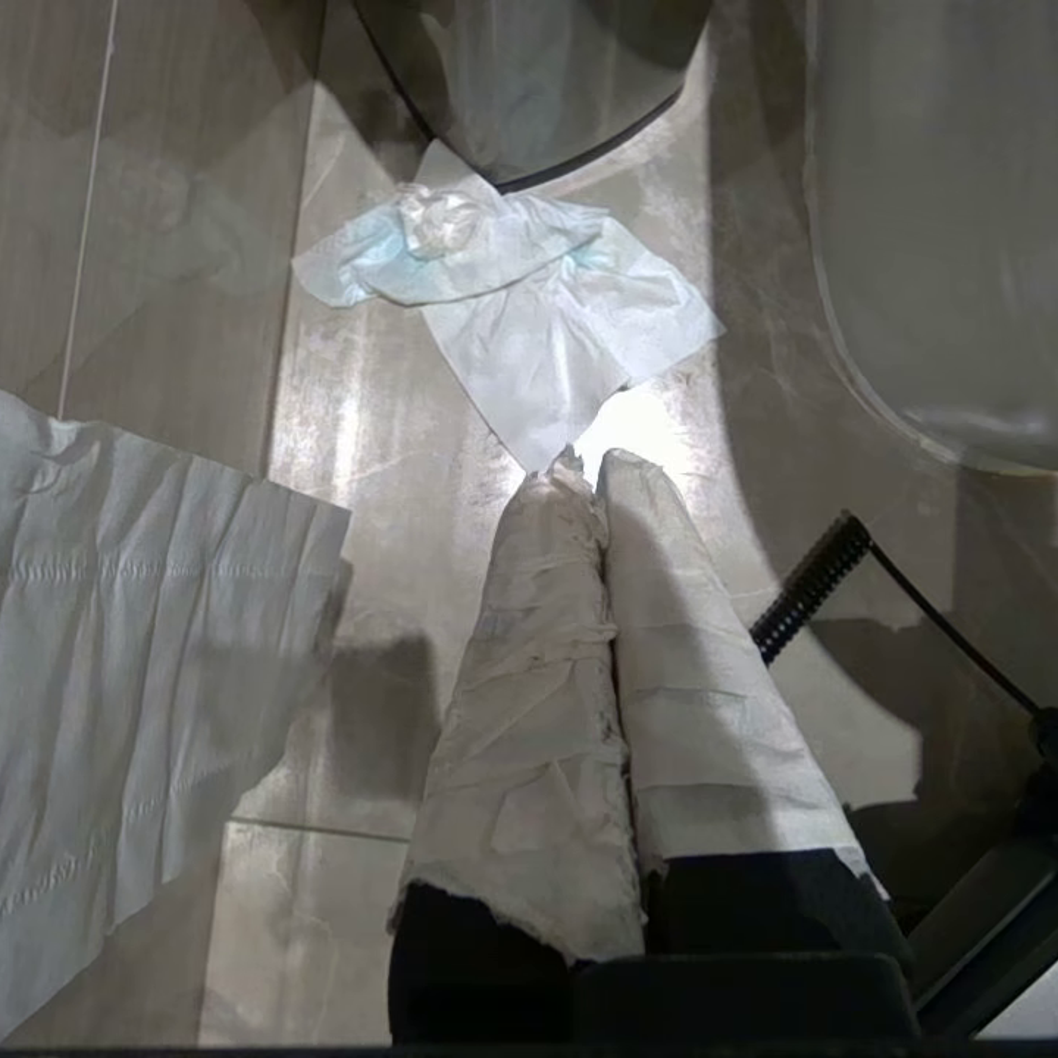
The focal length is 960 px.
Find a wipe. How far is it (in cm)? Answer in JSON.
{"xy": [560, 310], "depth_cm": 62.7}
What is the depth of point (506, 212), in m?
0.619
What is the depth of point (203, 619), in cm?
21.9
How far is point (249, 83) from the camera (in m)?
0.518
